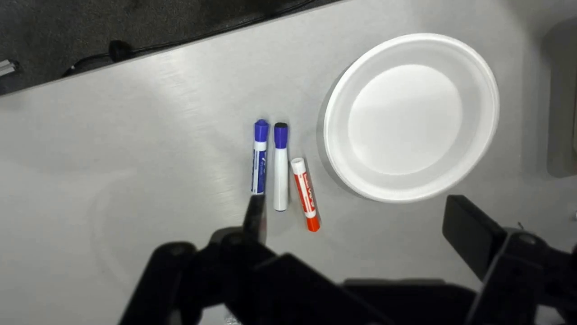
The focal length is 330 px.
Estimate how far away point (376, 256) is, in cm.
53.9
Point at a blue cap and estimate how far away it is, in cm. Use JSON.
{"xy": [281, 127], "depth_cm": 43.0}
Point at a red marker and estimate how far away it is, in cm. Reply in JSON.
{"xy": [297, 163], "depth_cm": 45.2}
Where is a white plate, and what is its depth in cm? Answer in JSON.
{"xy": [411, 114], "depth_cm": 44.4}
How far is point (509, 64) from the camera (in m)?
0.421
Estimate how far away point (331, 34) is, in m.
0.402
